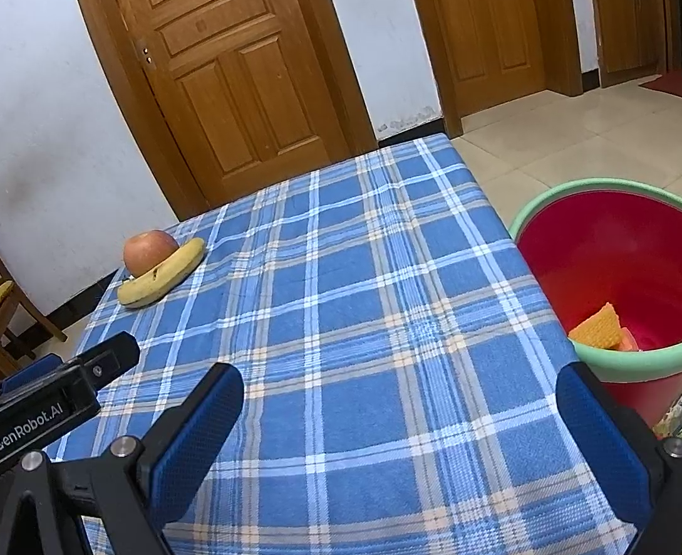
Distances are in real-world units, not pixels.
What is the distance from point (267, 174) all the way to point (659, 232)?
1822 millimetres

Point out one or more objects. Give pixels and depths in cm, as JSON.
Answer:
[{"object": "orange sponge", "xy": [600, 326], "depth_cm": 42.7}]

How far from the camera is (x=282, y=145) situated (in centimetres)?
184.6

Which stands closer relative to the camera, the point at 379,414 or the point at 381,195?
the point at 379,414

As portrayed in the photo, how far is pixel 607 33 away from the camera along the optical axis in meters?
1.562

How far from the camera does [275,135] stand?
180.5cm

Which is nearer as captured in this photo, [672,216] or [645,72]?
[672,216]

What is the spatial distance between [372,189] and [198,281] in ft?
0.776

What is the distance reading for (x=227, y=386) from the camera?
3.81 inches

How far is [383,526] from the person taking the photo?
18.1 centimetres

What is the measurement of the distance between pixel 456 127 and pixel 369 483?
1865 mm

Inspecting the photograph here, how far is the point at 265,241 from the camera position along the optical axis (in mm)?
445

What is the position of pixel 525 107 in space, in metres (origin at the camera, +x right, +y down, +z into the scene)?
(1.019, -0.962, 1.839)

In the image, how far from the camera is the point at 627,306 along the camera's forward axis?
16.37 inches

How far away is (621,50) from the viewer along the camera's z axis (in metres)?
1.636

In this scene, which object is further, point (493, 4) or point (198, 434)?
point (493, 4)

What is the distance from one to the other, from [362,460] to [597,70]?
2.560 meters

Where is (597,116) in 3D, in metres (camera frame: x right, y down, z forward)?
(1.298, -0.825, 1.526)
